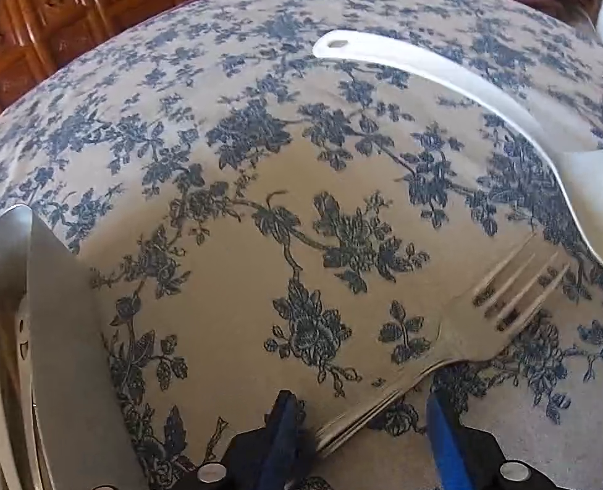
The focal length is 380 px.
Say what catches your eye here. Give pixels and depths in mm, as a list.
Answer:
- blue floral tablecloth [254, 230]: 176 mm

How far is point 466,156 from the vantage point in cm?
18.7

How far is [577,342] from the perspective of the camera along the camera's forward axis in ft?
0.382

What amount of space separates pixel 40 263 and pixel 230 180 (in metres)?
0.108

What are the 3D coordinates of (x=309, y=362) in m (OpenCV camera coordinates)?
(0.002, 0.042, 0.132)

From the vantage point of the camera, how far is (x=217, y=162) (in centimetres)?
21.4

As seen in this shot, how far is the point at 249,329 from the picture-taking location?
0.476ft

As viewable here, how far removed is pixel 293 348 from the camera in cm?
13.7

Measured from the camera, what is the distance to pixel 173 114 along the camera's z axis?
26.4 cm

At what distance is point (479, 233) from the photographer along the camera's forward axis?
15.5 centimetres

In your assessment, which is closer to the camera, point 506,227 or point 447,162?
point 506,227

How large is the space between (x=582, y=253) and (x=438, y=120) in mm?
114

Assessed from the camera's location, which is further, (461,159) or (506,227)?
(461,159)

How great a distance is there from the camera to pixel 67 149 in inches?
10.90

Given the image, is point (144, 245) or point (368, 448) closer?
point (368, 448)

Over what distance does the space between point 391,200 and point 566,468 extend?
13.6cm

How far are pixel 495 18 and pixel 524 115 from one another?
1.098 ft

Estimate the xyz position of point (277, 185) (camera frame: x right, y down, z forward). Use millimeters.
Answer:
(-12, -30, 192)
